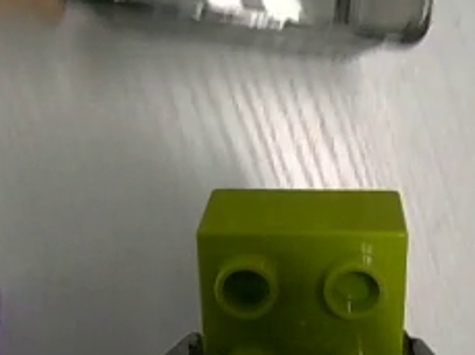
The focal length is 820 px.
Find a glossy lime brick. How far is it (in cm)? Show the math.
Pixel: (301, 326)
Edge pixels: (202, 339), (403, 339)
Span in pixels = 403 - 202 = 201 px
Actual span ≈ 3.2 cm
Distance from the camera = focal length × actual span / span in pixels = 820 × 3.2 / 201 = 13.1 cm
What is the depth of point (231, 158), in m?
0.240
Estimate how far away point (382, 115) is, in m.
0.246
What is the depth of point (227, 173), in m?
0.240
